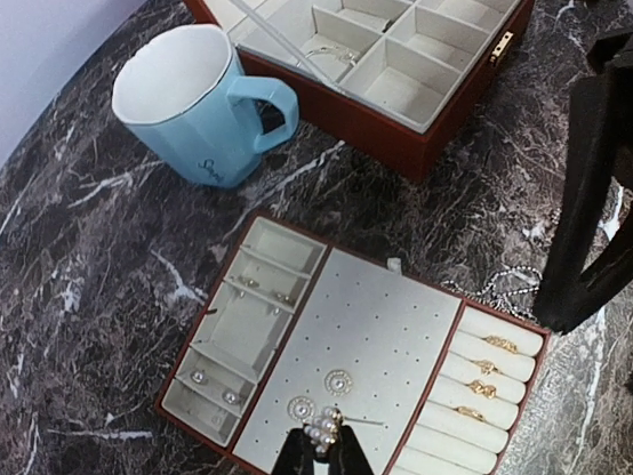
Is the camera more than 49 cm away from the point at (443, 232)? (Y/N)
N
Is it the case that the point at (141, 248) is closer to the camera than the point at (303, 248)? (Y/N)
N
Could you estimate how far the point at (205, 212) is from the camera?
30.1 cm
